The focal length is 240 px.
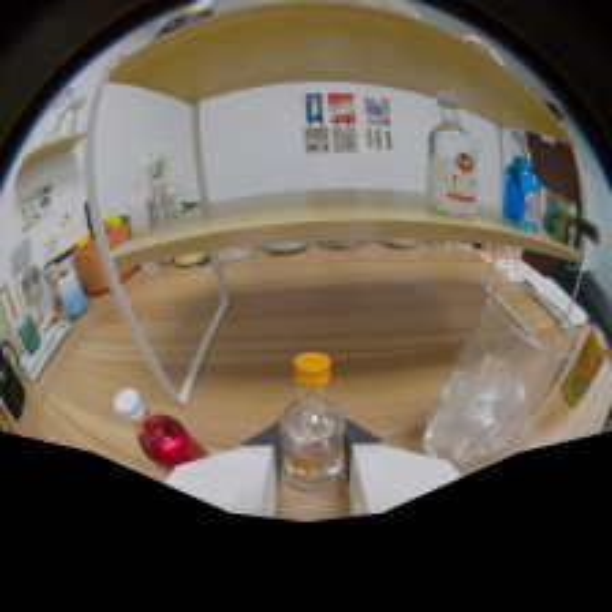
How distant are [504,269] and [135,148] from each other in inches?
66.58

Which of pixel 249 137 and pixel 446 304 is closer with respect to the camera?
pixel 446 304

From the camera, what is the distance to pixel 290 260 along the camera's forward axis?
50.2cm

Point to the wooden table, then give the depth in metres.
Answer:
(342,329), 0.294 metres

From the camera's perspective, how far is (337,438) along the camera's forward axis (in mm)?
101

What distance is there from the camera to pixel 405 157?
1.547 metres

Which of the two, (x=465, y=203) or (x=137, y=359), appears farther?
(x=137, y=359)

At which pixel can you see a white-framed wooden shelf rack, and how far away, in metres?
(329, 219), 0.112 metres

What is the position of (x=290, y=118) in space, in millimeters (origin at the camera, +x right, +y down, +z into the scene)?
(-117, -1455, 1400)

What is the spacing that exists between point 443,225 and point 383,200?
0.249 feet

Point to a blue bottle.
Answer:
(520, 192)

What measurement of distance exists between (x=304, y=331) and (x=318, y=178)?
173.4 centimetres

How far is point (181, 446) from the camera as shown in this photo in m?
0.111

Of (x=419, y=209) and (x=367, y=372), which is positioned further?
(x=367, y=372)

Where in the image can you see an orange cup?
(94, 263)

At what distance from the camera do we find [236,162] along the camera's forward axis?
1582 millimetres

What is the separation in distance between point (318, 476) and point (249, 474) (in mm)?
54

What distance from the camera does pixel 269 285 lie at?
412mm

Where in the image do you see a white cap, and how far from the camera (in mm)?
(129, 402), 92 mm

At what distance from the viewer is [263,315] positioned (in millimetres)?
333

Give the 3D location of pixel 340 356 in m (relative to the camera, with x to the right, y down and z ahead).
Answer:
(0.037, 0.053, 0.253)

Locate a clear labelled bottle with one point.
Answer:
(452,168)

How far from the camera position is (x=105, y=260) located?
11.4 cm
